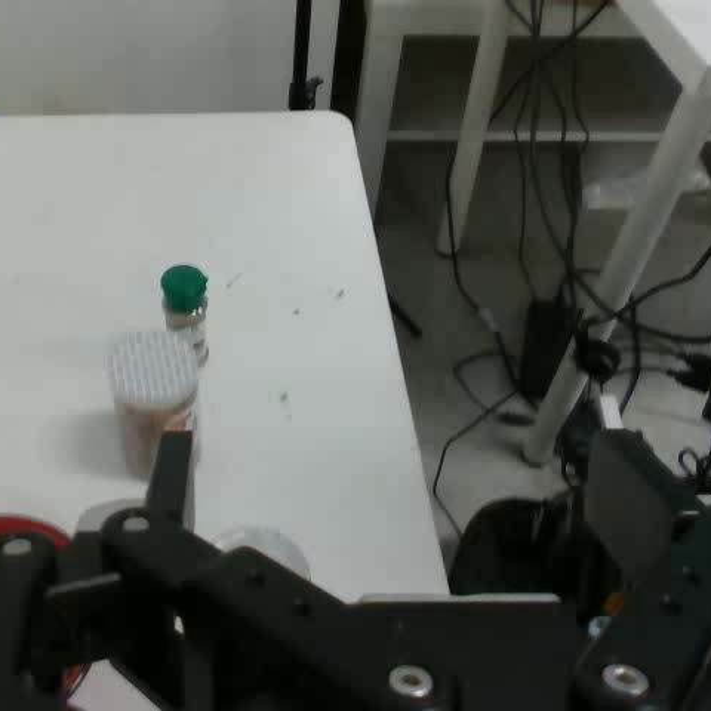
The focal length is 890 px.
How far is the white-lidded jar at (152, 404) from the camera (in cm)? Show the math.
True size ~ 5.9 cm
Edge pixels: (114, 404), (196, 404)
Size in pixels = 196 - 114 = 82 px
Depth = focal length * true size / size in pixels = 890 * 5.9 / 82 = 64.0 cm
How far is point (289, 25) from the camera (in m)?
1.182
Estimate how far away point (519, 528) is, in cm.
112.0
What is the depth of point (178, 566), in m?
0.129
